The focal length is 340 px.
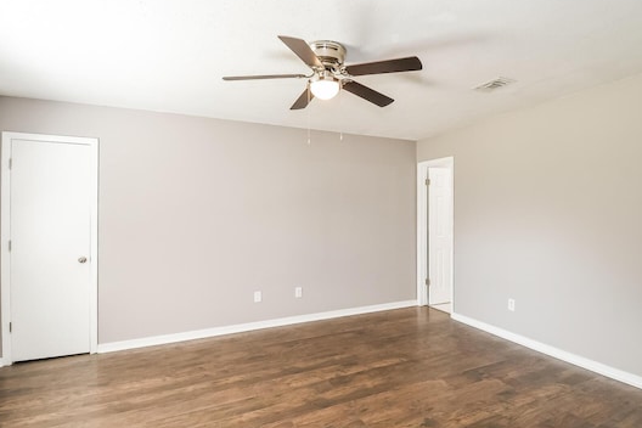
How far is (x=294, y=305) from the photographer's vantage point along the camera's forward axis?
435 centimetres

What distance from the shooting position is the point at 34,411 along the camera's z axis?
2489 mm

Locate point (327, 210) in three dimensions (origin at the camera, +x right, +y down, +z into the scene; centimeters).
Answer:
(10, -3, 454)

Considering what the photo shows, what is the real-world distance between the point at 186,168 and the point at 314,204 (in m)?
1.56

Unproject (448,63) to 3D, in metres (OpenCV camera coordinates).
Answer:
(0.92, -1.08, 2.46)

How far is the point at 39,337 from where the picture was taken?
3.39 metres

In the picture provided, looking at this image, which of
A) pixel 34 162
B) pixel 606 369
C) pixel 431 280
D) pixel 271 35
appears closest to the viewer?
pixel 271 35

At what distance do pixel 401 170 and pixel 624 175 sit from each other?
268 cm

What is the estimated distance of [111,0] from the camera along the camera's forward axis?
6.07ft

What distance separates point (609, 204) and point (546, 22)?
1.74 meters

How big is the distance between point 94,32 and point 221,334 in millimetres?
3070

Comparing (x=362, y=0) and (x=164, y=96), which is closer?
(x=362, y=0)

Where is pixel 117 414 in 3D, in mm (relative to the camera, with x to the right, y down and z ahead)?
(-1400, 1385, 2427)

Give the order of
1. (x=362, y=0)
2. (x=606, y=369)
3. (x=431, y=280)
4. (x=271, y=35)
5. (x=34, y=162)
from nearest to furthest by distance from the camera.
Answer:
1. (x=362, y=0)
2. (x=271, y=35)
3. (x=606, y=369)
4. (x=34, y=162)
5. (x=431, y=280)

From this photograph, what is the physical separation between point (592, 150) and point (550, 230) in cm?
81

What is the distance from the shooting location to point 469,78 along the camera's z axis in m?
2.72

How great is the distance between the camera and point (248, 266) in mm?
4129

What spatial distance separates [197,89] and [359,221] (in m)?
2.58

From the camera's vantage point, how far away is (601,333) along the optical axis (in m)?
2.81

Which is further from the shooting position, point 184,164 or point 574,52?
point 184,164

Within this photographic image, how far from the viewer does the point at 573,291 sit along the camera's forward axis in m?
3.02

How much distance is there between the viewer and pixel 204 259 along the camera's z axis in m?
3.94

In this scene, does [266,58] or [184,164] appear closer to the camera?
[266,58]
